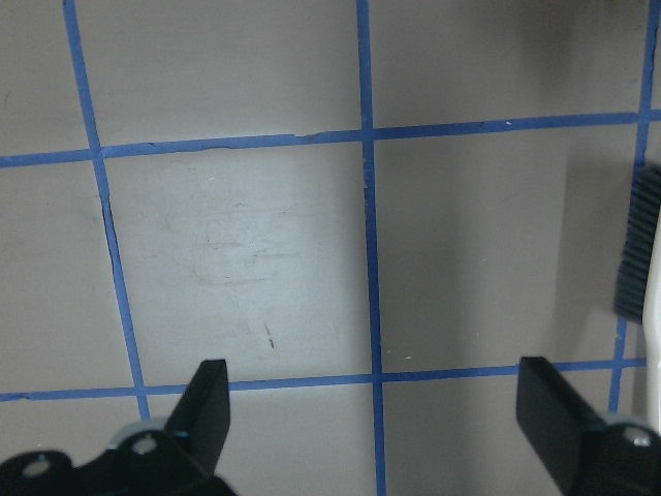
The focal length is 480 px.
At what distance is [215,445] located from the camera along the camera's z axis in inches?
4.96

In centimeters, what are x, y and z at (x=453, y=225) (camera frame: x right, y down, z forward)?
(10.5, -1.9, 44.3)

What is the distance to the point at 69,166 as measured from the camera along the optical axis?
42.8cm

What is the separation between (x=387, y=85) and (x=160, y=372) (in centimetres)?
34.9

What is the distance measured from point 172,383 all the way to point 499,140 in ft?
1.277

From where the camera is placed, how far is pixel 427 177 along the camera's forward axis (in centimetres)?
43.1

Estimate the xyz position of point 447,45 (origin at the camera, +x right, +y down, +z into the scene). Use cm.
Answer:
(9.1, -16.8, 40.3)

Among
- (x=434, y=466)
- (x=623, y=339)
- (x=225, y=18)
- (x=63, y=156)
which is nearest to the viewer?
(x=225, y=18)

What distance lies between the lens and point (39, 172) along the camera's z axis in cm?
42.9

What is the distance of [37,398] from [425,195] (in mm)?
436

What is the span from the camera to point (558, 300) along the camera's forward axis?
0.462m

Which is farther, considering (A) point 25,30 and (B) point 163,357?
(B) point 163,357

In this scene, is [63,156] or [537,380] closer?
[537,380]

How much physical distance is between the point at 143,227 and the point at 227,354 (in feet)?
0.480

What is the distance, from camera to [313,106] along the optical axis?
0.416 m

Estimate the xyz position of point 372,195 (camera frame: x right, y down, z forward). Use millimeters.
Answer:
(30, -46, 436)

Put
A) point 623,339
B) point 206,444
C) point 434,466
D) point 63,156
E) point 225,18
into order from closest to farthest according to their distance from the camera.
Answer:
point 206,444 < point 225,18 < point 63,156 < point 623,339 < point 434,466

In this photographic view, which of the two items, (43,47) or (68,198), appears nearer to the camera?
(43,47)

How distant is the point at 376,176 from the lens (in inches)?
16.97

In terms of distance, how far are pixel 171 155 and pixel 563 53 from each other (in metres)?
0.346

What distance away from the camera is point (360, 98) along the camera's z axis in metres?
0.414

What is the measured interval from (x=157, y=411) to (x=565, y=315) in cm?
41.8

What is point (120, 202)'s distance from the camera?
43.7cm
